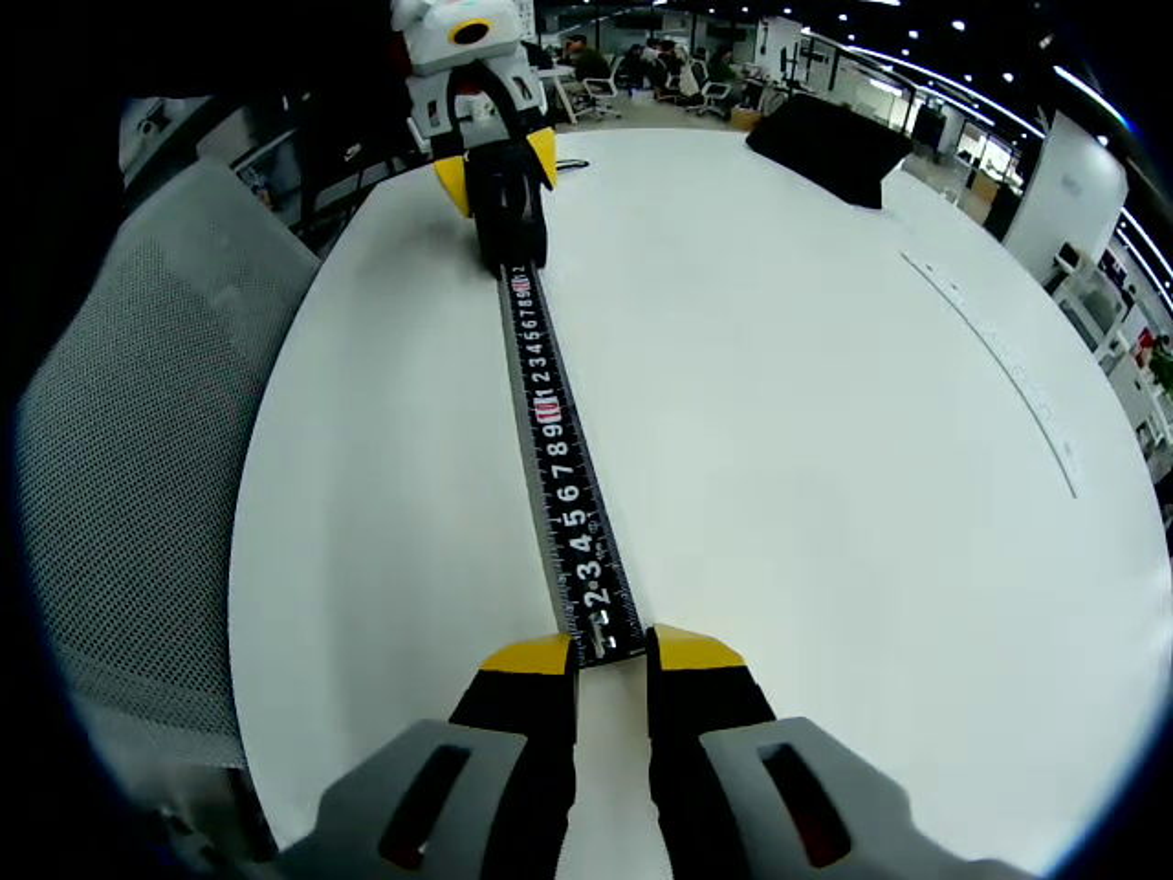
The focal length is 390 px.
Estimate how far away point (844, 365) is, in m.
0.190
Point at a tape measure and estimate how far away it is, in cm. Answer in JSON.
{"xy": [583, 567], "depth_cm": 13.2}
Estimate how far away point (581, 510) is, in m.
0.144
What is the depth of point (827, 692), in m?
0.108
